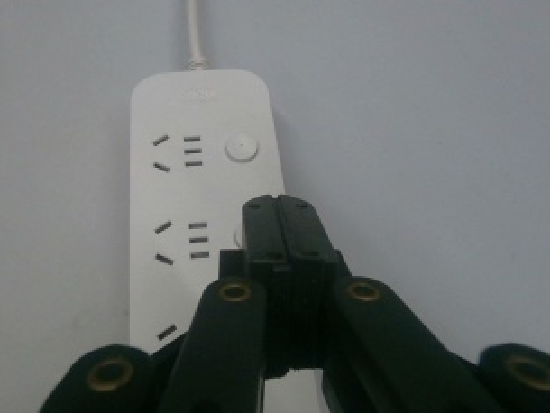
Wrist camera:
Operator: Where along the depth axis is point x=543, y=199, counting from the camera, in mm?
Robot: 225 mm
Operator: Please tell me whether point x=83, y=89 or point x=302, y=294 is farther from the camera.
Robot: Point x=83, y=89
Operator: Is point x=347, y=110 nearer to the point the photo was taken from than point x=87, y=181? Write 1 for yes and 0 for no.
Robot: 0
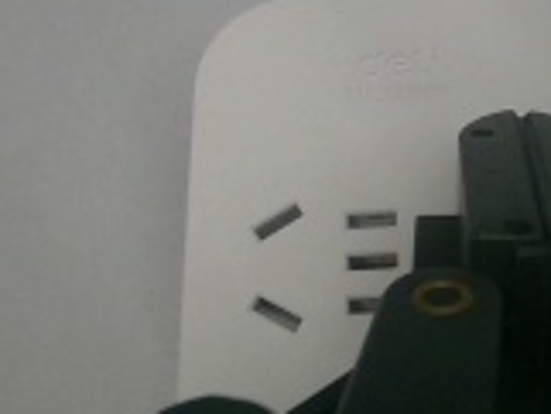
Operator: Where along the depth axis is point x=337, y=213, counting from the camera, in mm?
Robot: 114 mm
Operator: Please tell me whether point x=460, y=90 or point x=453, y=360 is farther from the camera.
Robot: Point x=460, y=90
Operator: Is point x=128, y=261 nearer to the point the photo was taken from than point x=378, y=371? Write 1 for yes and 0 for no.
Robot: 0
